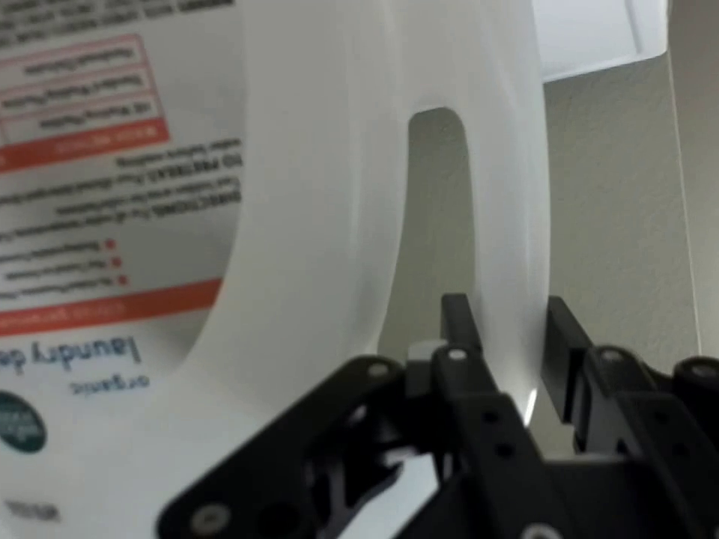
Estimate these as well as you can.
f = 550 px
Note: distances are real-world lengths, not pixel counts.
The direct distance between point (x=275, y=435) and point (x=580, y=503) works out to 5.2 centimeters.
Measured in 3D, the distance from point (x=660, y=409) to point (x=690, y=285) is 90.6 centimeters.
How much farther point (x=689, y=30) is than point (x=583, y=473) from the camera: 187.0 centimeters.
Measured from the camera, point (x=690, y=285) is 86.1 centimeters away.
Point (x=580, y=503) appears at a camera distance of 8.3 centimeters.
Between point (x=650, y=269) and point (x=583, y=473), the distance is 90.6 centimeters.
